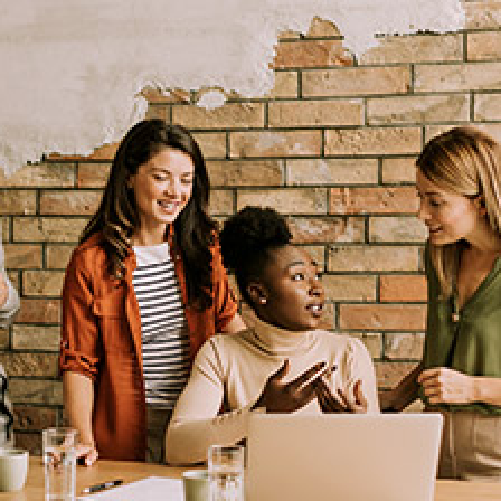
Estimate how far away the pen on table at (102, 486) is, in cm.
214.0
